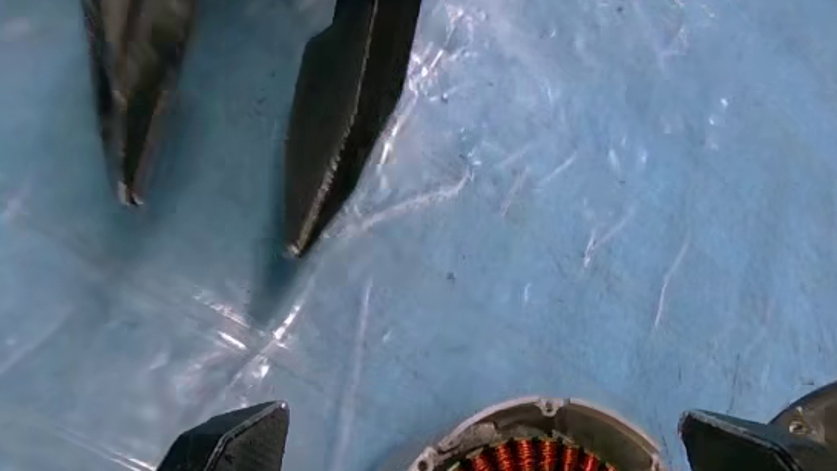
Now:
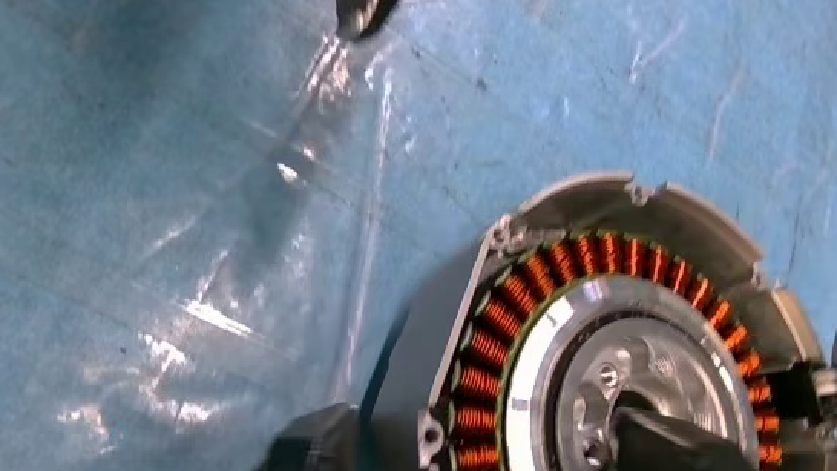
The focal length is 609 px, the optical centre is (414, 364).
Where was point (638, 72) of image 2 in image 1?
[591, 256]
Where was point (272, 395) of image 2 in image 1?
out of view
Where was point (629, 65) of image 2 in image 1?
[583, 250]
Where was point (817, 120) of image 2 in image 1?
[758, 282]
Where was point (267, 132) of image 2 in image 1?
[265, 336]
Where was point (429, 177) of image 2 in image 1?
[401, 365]
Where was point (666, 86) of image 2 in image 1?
[616, 265]
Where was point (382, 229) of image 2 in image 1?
[358, 414]
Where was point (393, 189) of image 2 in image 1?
[369, 378]
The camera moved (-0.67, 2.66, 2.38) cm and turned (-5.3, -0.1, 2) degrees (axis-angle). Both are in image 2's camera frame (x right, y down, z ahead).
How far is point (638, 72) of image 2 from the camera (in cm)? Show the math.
Match in image 1: (591, 256)
Lens distortion: small
Without the rotation = (591, 256) rotated by (5.3, 0.1, -2) degrees = (591, 190)
Parallax in y = 190 - 72 = 118 px
Pixels from centre = 190 - 364 = -174 px
Depth = (focal length * move down - pixels from centre * move ahead) / parallax = (609 * 2.66 - (-174) * 2.38) / 118 = (1619.94 - (-414.12)) / 118 = 2034.06 / 118 = 17.2 cm
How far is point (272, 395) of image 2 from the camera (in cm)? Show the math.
Match in image 1: out of view, so can't triangulate
Depth by eye ≈ 10.8 cm
